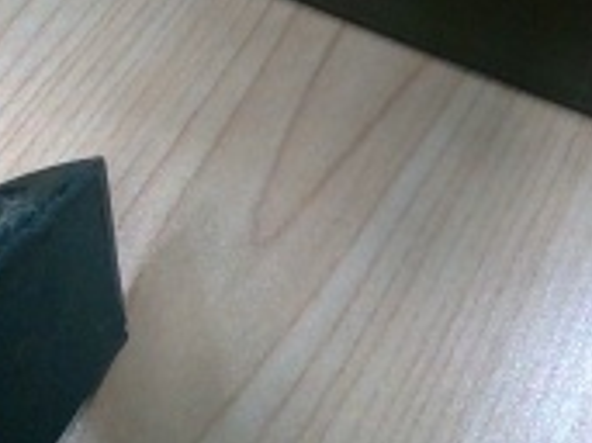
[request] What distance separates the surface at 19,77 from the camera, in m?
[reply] Maybe 0.117 m.
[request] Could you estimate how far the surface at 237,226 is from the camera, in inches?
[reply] It's 4.1 in away.
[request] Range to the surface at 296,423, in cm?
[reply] Its depth is about 9.3 cm.
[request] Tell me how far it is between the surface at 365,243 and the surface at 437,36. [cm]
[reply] They're about 3.1 cm apart.
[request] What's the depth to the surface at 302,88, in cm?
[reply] That's 11.0 cm.
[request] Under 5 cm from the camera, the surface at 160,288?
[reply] no
